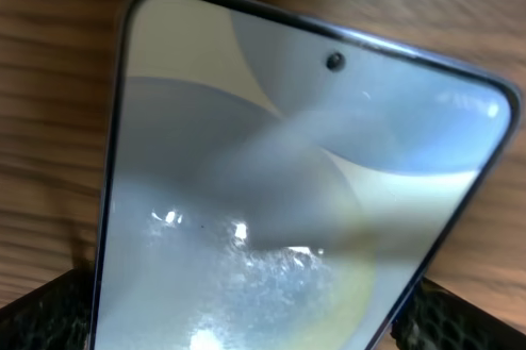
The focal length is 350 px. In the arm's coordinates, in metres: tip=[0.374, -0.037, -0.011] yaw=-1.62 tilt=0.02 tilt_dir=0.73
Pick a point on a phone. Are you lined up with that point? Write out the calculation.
Phone: at (308, 137)
Spot straight below the gripper: (245, 289)
Offset right in the image ≈ 0.012 m
Offset up in the image ≈ 0.048 m
Image right, in the arm's axes = (cos(yaw), sin(yaw)) = (cos(-1.62), sin(-1.62)) = (-0.049, -0.999)
Image up, in the arm's axes = (-sin(yaw), cos(yaw)) = (0.999, -0.049)
Move = offset right * image right + offset up * image up = 0.012 * (-0.049, -0.999) + 0.048 * (0.999, -0.049) = (0.047, -0.014) m
New position = tip + move = (0.374, -0.037) + (0.047, -0.014) = (0.421, -0.051) m
Distance to move = sqrt(0.047^2 + (-0.014)^2) = 0.049 m
Lined up (within 0.02 m)? 0.049 >= 0.02, so no
